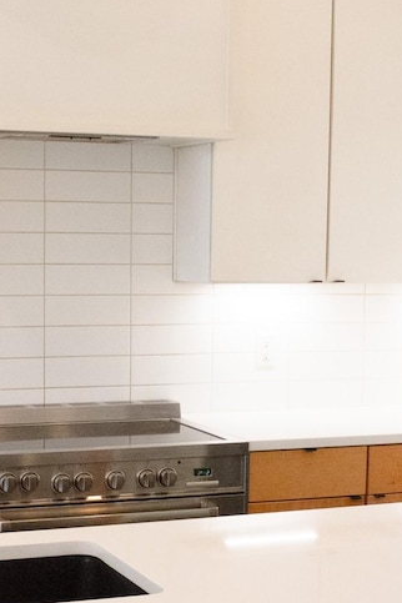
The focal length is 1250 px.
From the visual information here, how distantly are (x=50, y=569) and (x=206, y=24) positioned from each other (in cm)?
219

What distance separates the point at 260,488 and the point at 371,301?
3.79 feet

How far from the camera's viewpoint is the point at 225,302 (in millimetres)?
4707

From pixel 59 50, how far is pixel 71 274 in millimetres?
872

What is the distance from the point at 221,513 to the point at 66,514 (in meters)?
0.52

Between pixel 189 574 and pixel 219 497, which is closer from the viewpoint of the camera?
pixel 189 574

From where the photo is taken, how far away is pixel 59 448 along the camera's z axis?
390 cm

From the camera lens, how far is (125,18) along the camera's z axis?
13.2 feet

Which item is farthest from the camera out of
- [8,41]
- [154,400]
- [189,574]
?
[154,400]

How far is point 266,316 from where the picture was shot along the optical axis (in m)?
4.77

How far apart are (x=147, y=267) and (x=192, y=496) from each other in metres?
0.97

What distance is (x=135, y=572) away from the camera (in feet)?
7.77

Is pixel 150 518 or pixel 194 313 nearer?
pixel 150 518

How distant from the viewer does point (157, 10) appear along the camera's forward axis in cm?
407

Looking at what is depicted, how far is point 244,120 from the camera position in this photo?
14.1 feet

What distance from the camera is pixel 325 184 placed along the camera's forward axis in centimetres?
444

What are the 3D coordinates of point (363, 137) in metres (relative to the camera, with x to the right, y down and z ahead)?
(0.58, -0.58, 4.51)

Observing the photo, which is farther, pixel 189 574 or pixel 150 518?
pixel 150 518

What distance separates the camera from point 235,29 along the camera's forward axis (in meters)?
4.29

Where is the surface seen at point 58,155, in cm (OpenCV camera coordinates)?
(-50, -51, 445)

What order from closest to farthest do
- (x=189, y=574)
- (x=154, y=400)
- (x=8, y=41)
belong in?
(x=189, y=574), (x=8, y=41), (x=154, y=400)

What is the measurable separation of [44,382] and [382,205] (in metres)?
1.36

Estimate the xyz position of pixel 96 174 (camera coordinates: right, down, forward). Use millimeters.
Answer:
(-374, -455, 4518)
